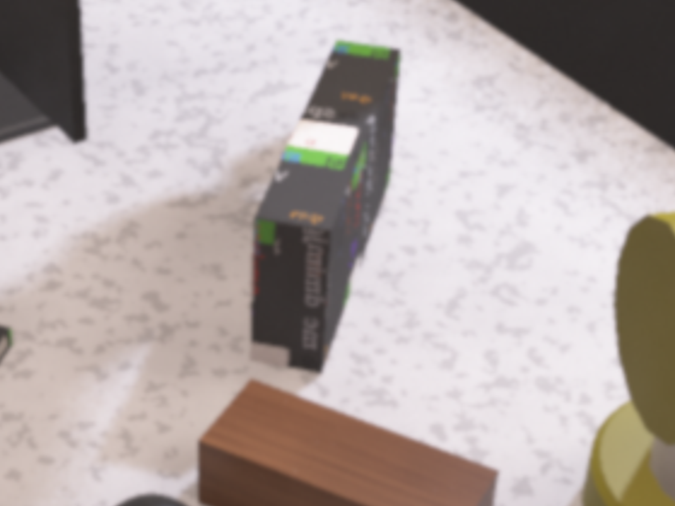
the point at (13, 1) depth beyond the point at (423, 485) (mm) = 119
the point at (389, 208) depth beyond the box at pixel (324, 208) (mm) = 164
the point at (570, 437) depth beyond the point at (642, 328) (mm) = 111
